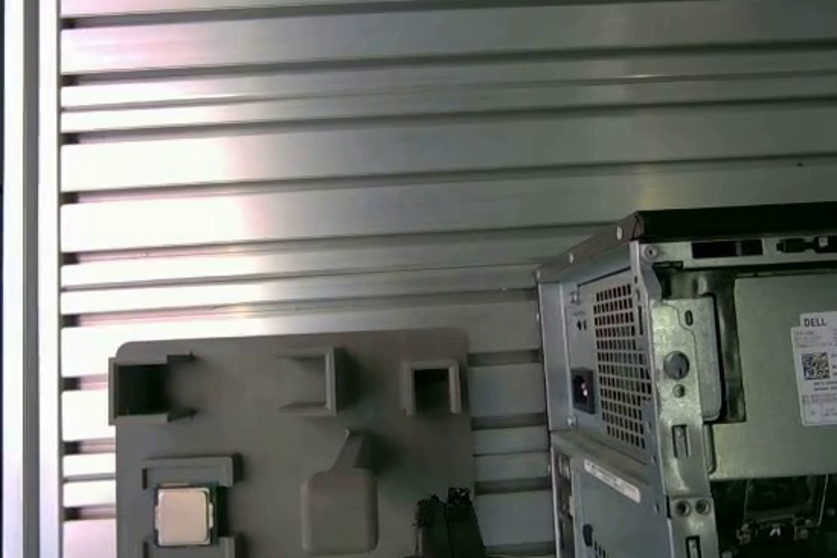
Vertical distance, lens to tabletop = 38.6 centimeters
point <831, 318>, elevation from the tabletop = 15.8 centimeters
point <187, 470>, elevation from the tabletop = 1.5 centimeters
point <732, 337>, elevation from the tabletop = 17.0 centimeters
